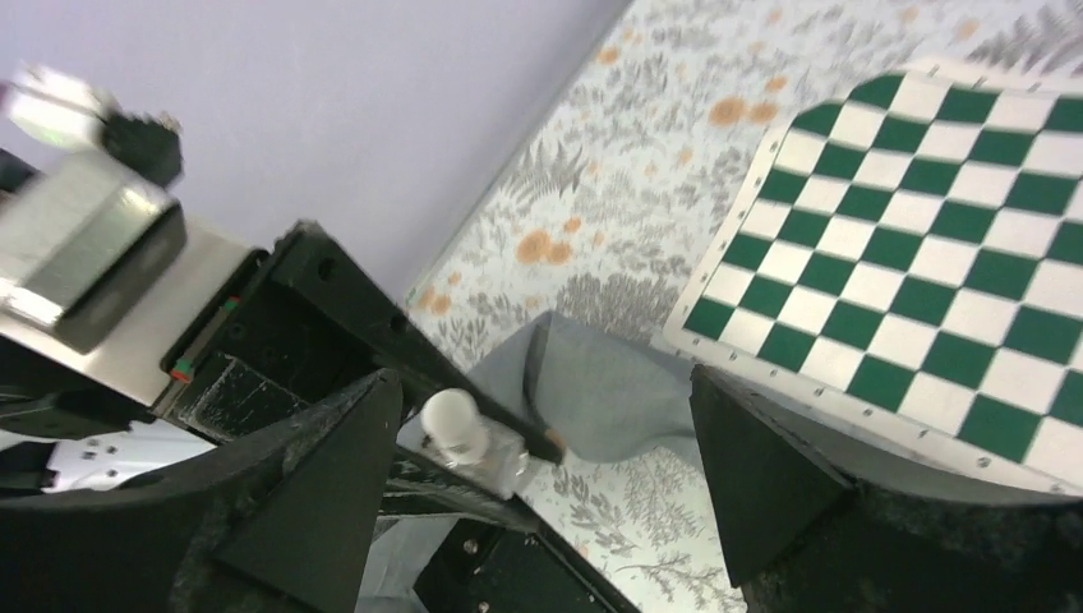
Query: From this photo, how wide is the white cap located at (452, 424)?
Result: I'd put it at 1.5 cm.
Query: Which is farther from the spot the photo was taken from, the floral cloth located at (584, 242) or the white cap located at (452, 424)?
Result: My answer is the floral cloth.
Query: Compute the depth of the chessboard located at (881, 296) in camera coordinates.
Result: 44.1 cm, roughly.
